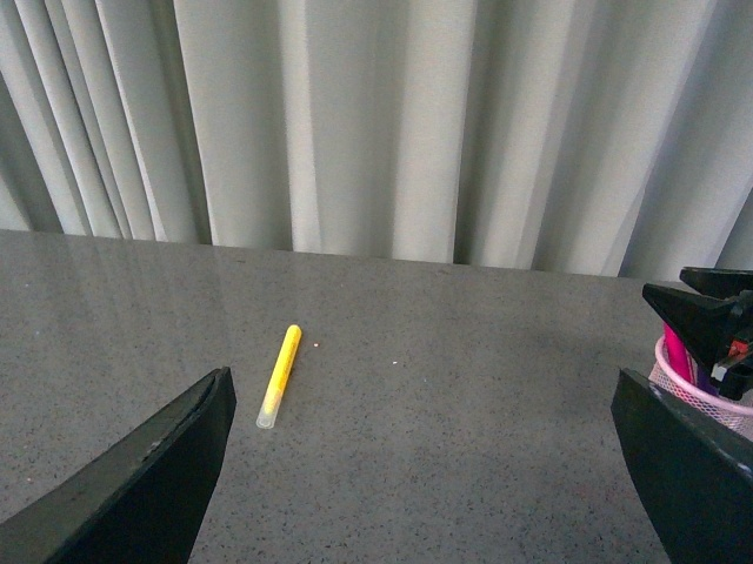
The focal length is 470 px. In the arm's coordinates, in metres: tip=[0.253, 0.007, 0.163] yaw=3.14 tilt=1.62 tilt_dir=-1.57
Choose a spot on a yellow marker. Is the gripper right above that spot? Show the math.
Yellow marker: at (267, 414)
Where the gripper would land: below the picture
Gap right in the picture ≈ -0.098 m
Gap up in the picture ≈ 0.235 m
Picture right, in the arm's axes = (cos(yaw), sin(yaw)) = (cos(3.14), sin(3.14)) = (-1.000, 0.002)
Picture up, in the arm's axes = (-sin(yaw), cos(yaw)) = (-0.002, -1.000)
Move = gap right × picture right + gap up × picture up = -0.098 × (-1.000, 0.002) + 0.235 × (-0.002, -1.000) = (0.098, -0.235) m
New position = tip + move = (0.253, 0.007) + (0.098, -0.235) = (0.351, -0.228) m
Length of the move = √(0.098² + (-0.235)²) = 0.255 m
Lined up (within 0.02 m)? 0.255 ≥ 0.02, so no
